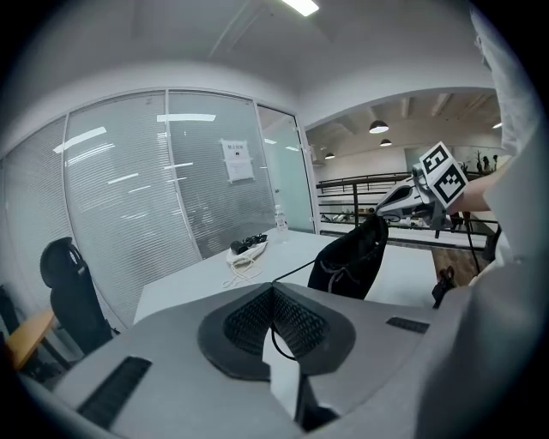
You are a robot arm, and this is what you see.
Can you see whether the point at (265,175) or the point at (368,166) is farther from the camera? The point at (368,166)
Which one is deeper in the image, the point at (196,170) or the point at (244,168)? The point at (244,168)
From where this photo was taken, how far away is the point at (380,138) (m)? 3.66 m
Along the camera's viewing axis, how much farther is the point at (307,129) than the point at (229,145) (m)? 0.90 m
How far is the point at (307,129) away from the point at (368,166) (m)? 3.98 m
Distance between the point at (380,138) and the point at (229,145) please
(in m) 5.74 m
